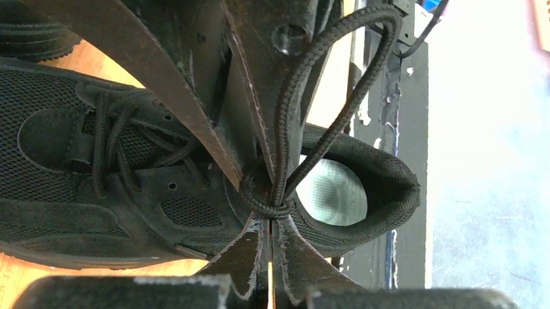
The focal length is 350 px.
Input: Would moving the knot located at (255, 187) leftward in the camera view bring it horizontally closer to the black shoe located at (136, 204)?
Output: yes
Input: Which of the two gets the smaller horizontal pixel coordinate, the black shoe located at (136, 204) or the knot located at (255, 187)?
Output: the black shoe
